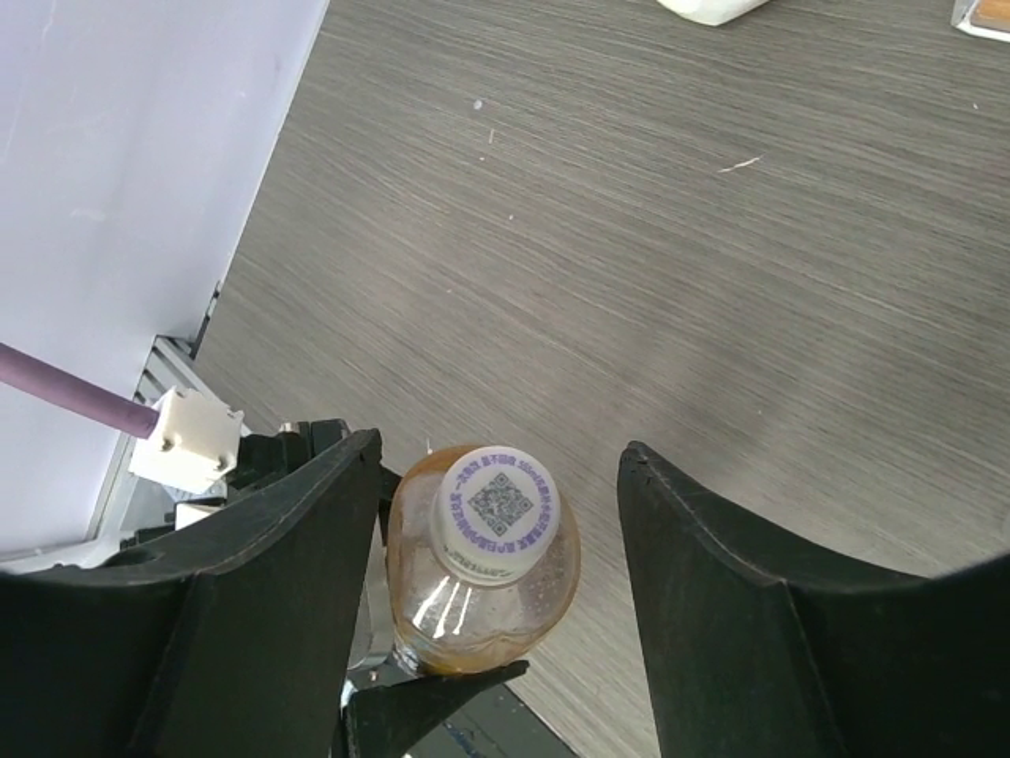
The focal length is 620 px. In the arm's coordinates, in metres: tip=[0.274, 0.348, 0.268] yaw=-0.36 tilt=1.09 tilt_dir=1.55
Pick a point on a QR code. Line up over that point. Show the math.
QR code: pixel (499, 504)
Spot straight below the gripper: (504, 452)
Gap right in the picture ~ 0.000 m
Gap up in the picture ~ -0.012 m
Picture right, in the arm's axes = (cos(yaw), sin(yaw)) = (cos(-0.36), sin(-0.36)) = (0.936, -0.352)
Picture up, in the arm's axes = (-sin(yaw), cos(yaw)) = (0.352, 0.936)
Move = gap right * picture right + gap up * picture up = 0.000 * (0.936, -0.352) + (-0.012) * (0.352, 0.936) = (-0.004, -0.011) m
Target = tip + move = (0.274, 0.348) + (-0.004, -0.011) = (0.270, 0.337) m
Length of the move = sqrt((-0.004)**2 + (-0.011)**2) = 0.012 m
Already lined up (within 0.02 m)? 0.012 < 0.02, so yes
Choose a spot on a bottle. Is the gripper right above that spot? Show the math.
Bottle: pixel (482, 545)
Spot straight below the gripper: (504, 452)
Gap right in the picture ~ -0.001 m
Gap up in the picture ~ -0.021 m
Picture right, in the arm's axes = (cos(yaw), sin(yaw)) = (cos(-0.36), sin(-0.36)) = (0.936, -0.352)
Picture up, in the arm's axes = (-sin(yaw), cos(yaw)) = (0.352, 0.936)
Move = gap right * picture right + gap up * picture up = -0.001 * (0.936, -0.352) + (-0.021) * (0.352, 0.936) = (-0.008, -0.019) m
Target = tip + move = (0.274, 0.348) + (-0.008, -0.019) = (0.266, 0.329) m
Length of the move = sqrt((-0.008)**2 + (-0.019)**2) = 0.021 m
Lined up (within 0.02 m)? 0.021 >= 0.02, so no
